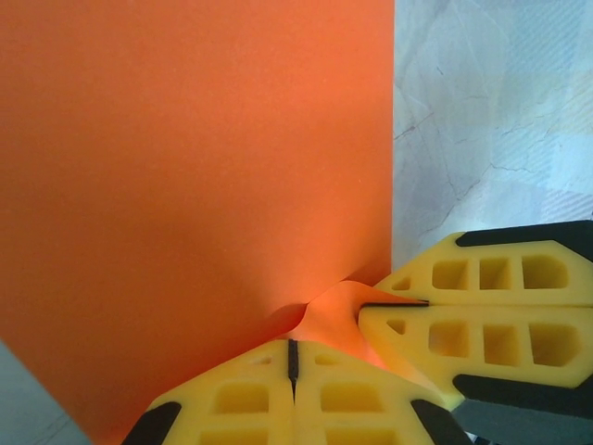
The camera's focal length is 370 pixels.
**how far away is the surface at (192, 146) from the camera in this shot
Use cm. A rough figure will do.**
7 centimeters.

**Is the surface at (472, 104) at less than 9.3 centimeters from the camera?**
No.

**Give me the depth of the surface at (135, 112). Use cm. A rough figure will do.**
6 centimeters.

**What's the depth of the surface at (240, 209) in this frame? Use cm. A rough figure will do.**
8 centimeters.

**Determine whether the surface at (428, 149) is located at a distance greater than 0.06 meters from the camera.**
Yes.

